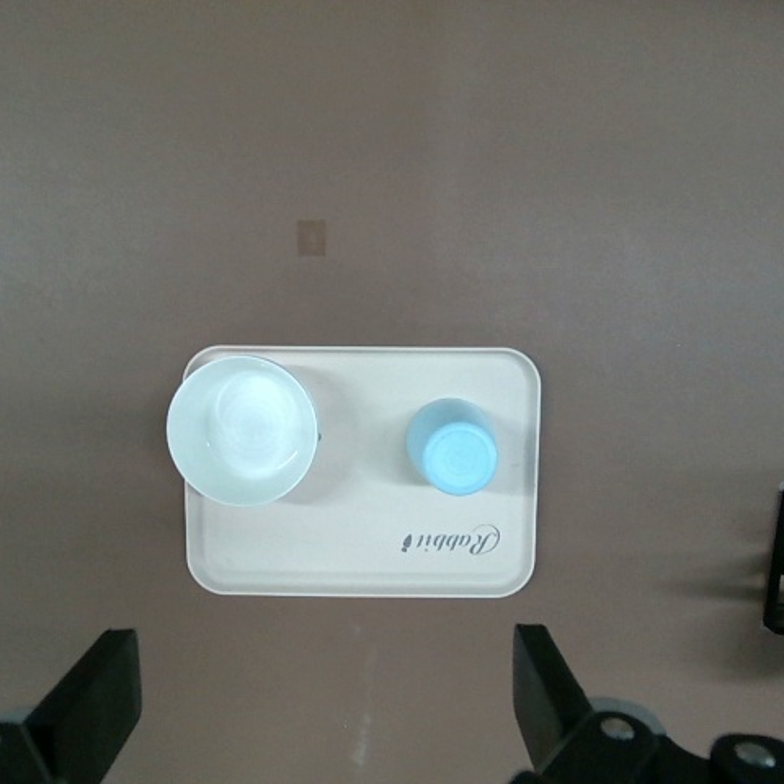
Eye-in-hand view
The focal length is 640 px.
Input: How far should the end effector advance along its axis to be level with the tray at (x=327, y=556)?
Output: 15.5 inches.
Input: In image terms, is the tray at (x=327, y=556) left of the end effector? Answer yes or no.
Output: Yes.
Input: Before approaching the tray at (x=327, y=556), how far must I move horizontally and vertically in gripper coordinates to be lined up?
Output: Left by 1.1 inches / down by 4.4 inches.
